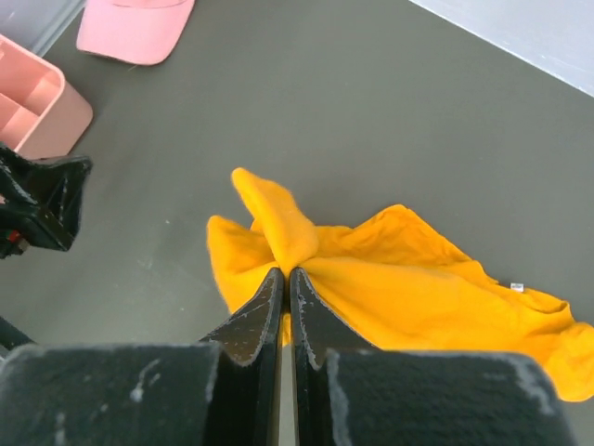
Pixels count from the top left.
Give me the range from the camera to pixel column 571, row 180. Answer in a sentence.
In camera coordinates, pixel column 571, row 180 has a depth of 49.0 centimeters.

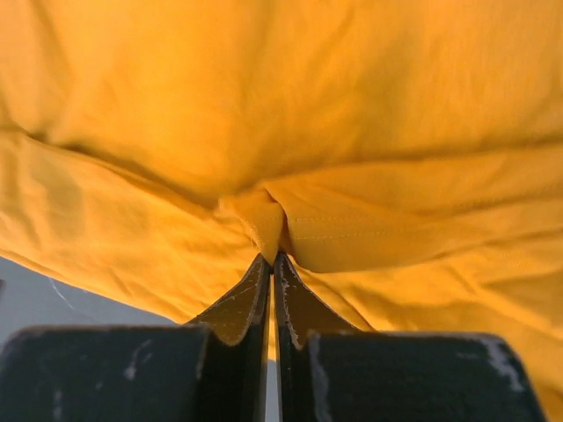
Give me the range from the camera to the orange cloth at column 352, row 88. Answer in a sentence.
In camera coordinates, the orange cloth at column 352, row 88 has a depth of 14.2 centimeters.

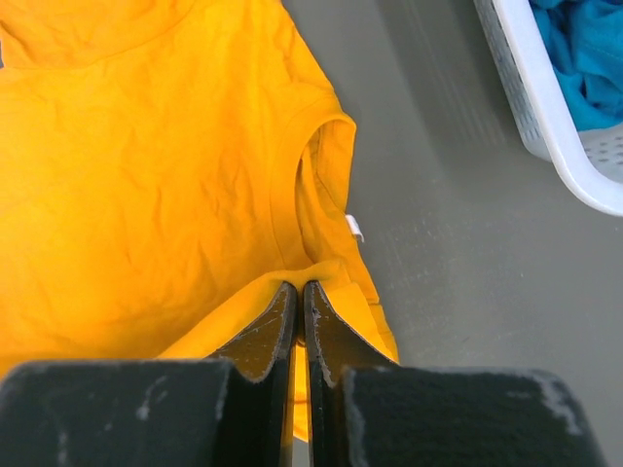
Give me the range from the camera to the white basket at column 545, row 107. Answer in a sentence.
In camera coordinates, the white basket at column 545, row 107 has a depth of 16.9 centimeters.

